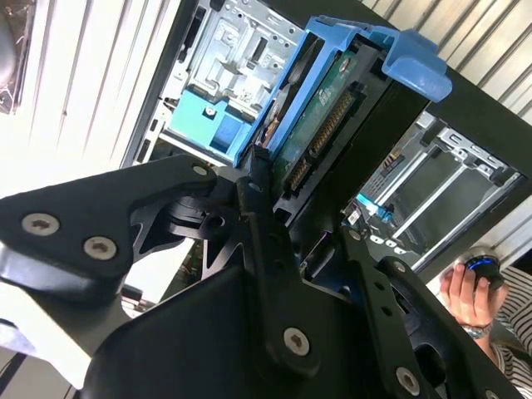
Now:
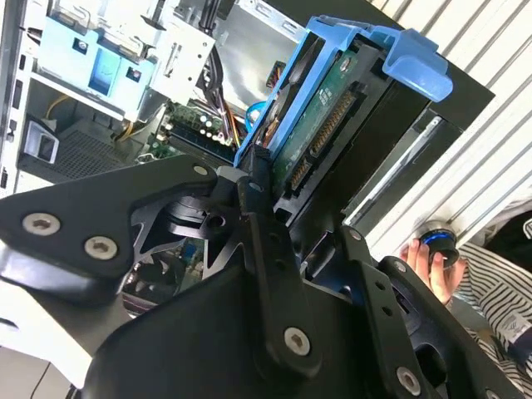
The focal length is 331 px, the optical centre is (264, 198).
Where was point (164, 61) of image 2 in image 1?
hidden
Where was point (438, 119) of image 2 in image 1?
[516, 174]
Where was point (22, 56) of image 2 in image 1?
[155, 120]
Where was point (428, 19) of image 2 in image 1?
[488, 69]
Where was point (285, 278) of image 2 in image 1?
on the gripper
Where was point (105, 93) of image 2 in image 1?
[224, 151]
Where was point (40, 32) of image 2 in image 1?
[175, 101]
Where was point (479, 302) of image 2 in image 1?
[509, 320]
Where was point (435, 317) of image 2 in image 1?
on the gripper
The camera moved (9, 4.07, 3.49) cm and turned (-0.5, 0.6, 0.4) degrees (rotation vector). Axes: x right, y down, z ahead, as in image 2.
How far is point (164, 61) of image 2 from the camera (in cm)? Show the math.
Same point in image 1: hidden, so can't triangulate
Depth by eye ≈ 26.4 cm
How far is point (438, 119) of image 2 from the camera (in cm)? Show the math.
Same point in image 1: (516, 174)
Lens distortion: small
With the camera's turn undone = (516, 174) rotated by (0.5, -0.6, -0.4) degrees = (511, 170)
Parallax in x = 511 - 438 = 73 px
Pixels from centre = 511 - 264 = 247 px
Depth = (focal length * move right - pixels from centre * move ahead) / parallax = (331 * 9 - 247 * 3.49) / 73 = (2979 - 862.03) / 73 = 2116.97 / 73 = 29.0 cm
